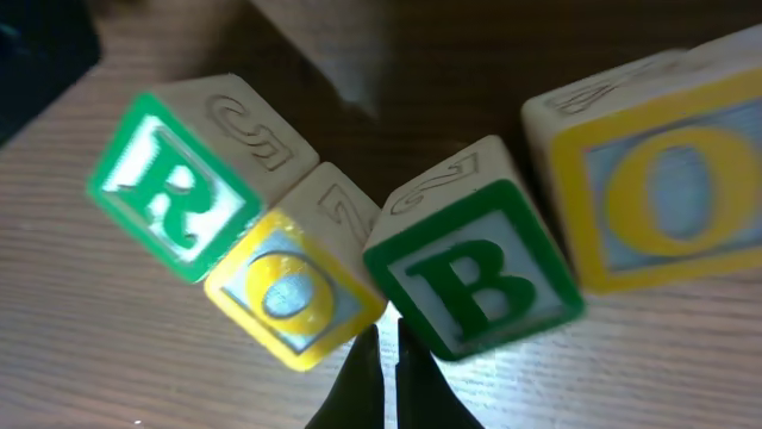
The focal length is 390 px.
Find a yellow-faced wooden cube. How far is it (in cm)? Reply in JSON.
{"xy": [289, 285], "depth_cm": 7.6}
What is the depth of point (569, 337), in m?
0.104
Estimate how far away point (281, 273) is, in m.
0.076
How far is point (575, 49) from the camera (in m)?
0.077
